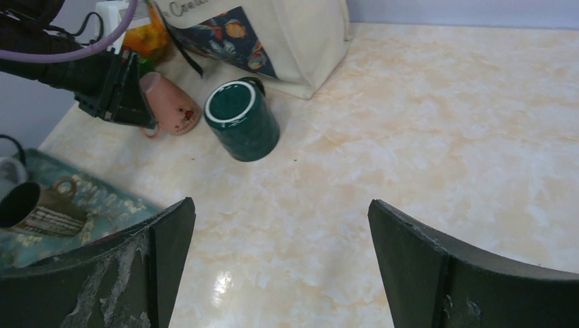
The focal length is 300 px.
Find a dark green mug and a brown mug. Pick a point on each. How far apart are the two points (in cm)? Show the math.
Dark green mug: pixel (239, 119), depth: about 36.7 cm
Brown mug: pixel (39, 211), depth: about 37.1 cm
Difference in the image plane: about 28.2 cm
Depth difference = 37.1 - 36.7 = 0.4 cm
Straight-line distance = sqrt(difference in the image plane^2 + depth difference^2) = sqrt(28.2^2 + 0.4^2) = 28.2 cm
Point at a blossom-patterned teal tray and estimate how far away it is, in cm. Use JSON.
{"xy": [115, 208], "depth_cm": 44.8}
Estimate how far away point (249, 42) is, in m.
0.41
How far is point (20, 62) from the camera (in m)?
0.30
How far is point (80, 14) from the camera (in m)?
0.64
